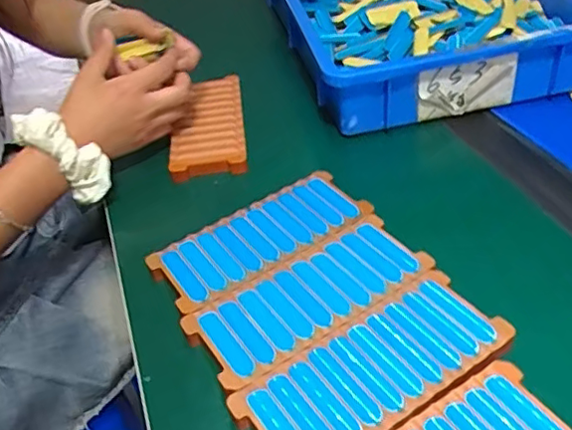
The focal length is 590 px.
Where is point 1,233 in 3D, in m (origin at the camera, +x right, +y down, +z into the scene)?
(-0.239, 0.015, 0.497)

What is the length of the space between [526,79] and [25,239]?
0.55 metres

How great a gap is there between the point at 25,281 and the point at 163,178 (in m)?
0.19

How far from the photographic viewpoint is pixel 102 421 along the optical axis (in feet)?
2.38

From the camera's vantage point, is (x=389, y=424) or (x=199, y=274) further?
(x=199, y=274)

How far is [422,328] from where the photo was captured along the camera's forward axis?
39.9cm

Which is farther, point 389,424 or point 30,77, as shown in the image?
point 30,77

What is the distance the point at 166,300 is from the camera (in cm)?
44.3

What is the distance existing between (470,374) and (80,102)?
1.266 ft

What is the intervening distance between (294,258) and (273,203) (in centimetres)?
7.1

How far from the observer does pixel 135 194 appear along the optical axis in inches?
28.14

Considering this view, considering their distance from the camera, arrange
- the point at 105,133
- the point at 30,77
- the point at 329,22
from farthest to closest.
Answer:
1. the point at 30,77
2. the point at 329,22
3. the point at 105,133

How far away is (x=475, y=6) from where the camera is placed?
0.66 metres

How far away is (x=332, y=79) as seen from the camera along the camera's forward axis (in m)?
0.53

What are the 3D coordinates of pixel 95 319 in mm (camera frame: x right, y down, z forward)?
(-209, 113, 651)

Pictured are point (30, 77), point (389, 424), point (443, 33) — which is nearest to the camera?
point (389, 424)

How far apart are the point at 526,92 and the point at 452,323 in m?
0.30

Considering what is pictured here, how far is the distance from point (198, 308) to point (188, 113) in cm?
22.4

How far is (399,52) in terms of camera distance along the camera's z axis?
1.994ft

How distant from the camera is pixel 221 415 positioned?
0.37 meters

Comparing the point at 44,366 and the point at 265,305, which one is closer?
the point at 265,305

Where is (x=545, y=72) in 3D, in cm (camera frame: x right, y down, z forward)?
(25.1, -13.8, 57.6)

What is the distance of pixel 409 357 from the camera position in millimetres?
384
